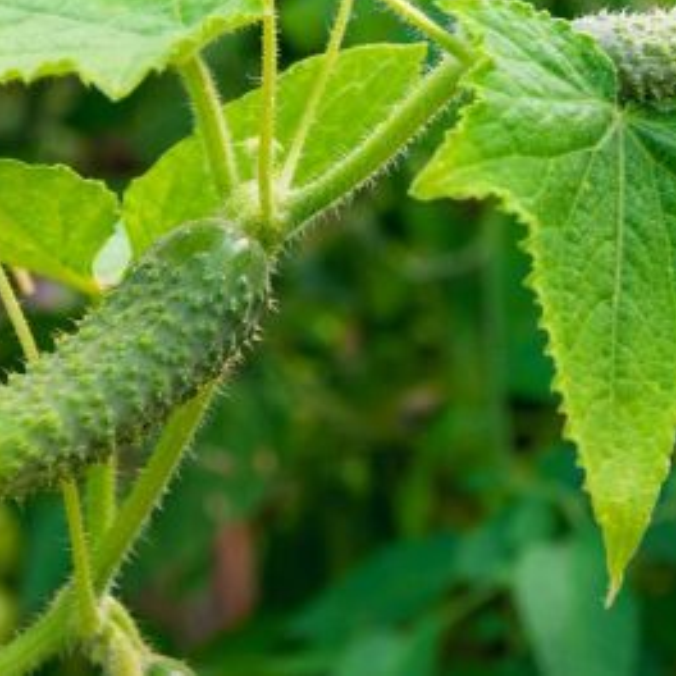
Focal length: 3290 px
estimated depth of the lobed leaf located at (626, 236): 582 millimeters.
